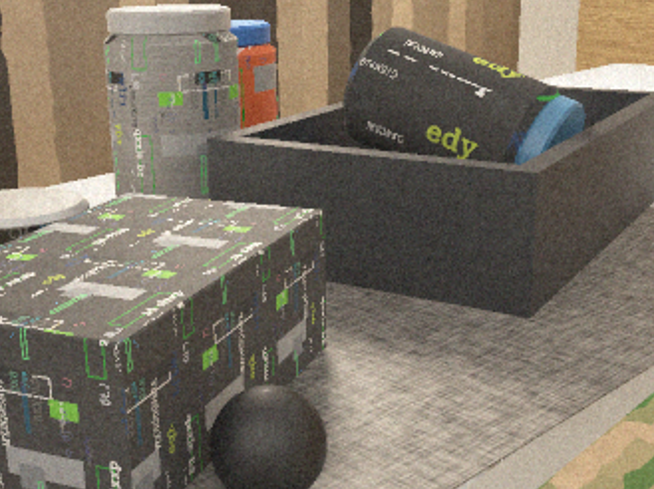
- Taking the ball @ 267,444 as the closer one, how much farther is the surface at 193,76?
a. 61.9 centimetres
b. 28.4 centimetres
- b.
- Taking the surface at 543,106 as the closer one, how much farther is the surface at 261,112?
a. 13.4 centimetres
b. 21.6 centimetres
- a.
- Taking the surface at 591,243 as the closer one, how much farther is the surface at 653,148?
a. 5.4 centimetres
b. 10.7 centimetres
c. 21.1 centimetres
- b.
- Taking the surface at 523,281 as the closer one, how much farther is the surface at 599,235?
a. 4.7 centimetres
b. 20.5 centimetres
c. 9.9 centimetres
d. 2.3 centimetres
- c.
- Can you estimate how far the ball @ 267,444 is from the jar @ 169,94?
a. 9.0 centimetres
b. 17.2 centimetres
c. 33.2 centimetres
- c.
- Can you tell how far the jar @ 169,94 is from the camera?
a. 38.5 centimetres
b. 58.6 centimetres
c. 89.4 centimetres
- b.
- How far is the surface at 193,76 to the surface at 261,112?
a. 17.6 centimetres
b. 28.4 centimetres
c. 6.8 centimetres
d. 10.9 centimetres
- d.
